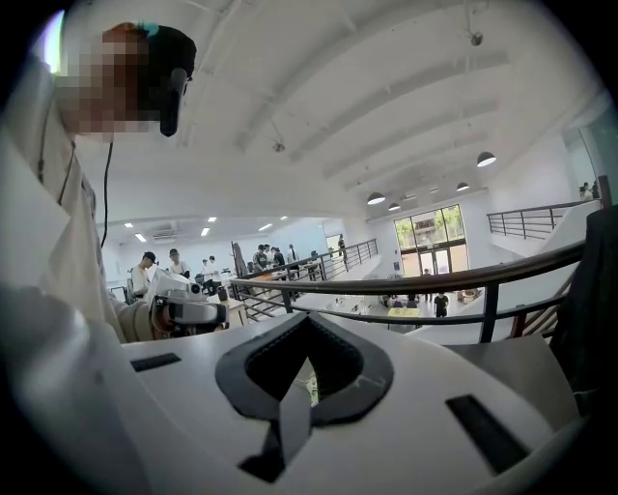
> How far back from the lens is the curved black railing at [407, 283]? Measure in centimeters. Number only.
60.9
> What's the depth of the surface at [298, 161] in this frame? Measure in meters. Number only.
3.752
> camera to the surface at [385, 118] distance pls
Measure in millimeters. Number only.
2422
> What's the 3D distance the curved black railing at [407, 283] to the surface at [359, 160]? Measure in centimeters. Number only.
418.5
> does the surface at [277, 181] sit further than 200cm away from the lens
Yes
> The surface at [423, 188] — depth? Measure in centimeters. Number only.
480.2
